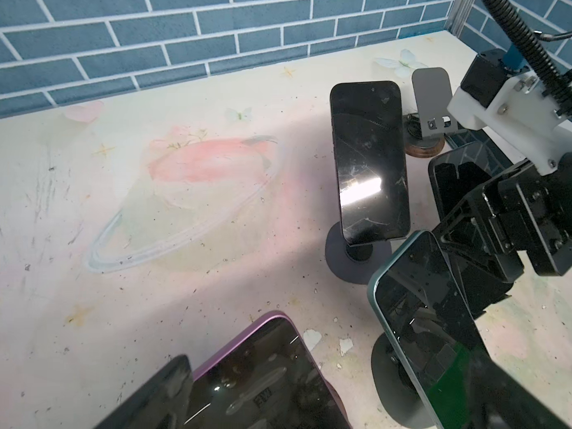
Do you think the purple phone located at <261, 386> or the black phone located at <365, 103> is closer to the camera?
The purple phone is the nearer one.
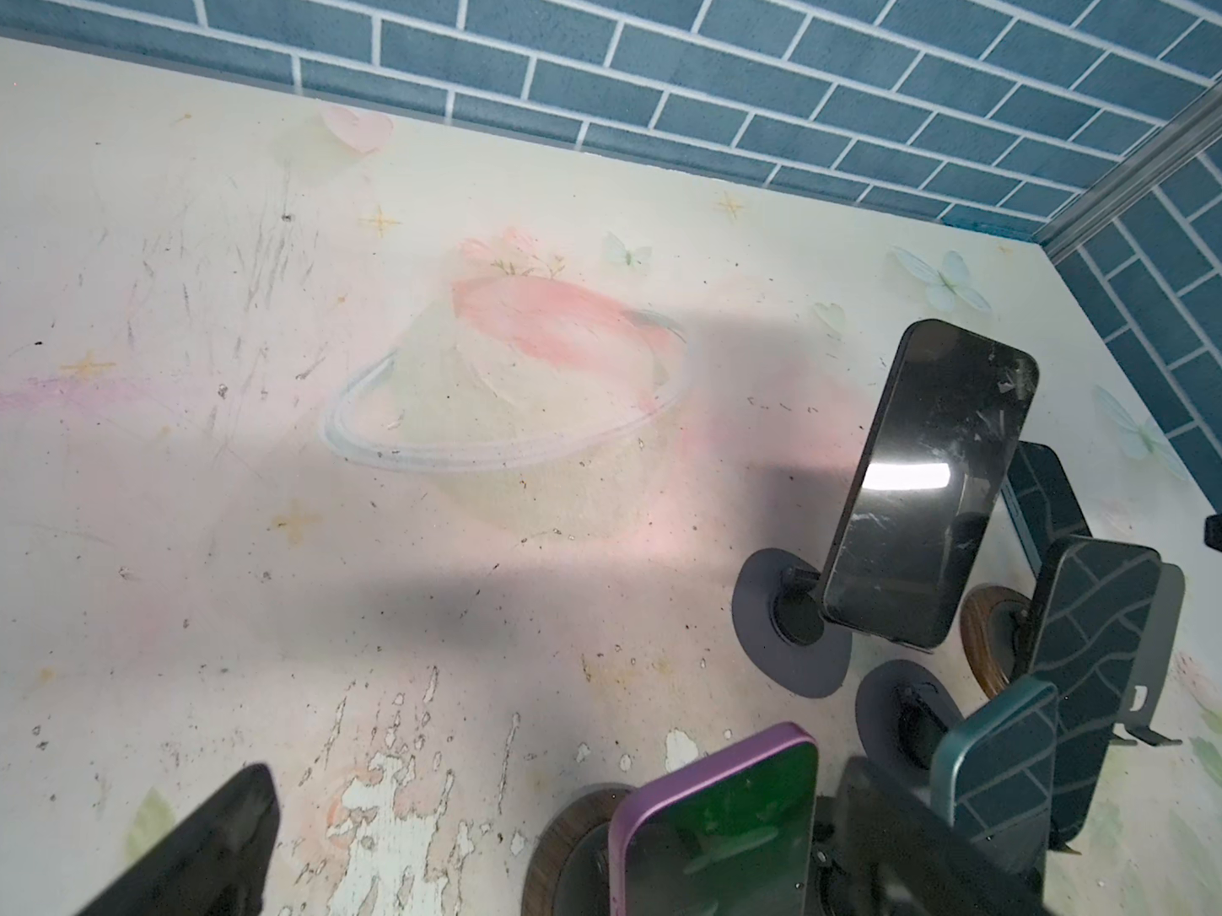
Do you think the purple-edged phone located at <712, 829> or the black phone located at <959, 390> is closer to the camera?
The purple-edged phone is the nearer one.
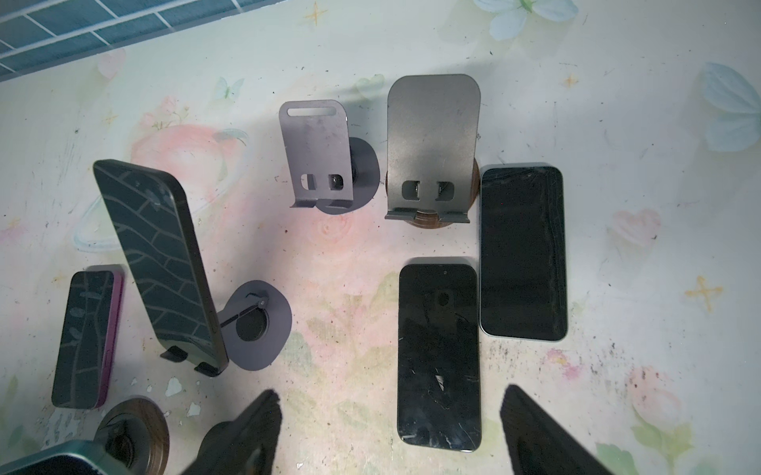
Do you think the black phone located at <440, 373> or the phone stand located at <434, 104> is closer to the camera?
The phone stand is the nearer one.
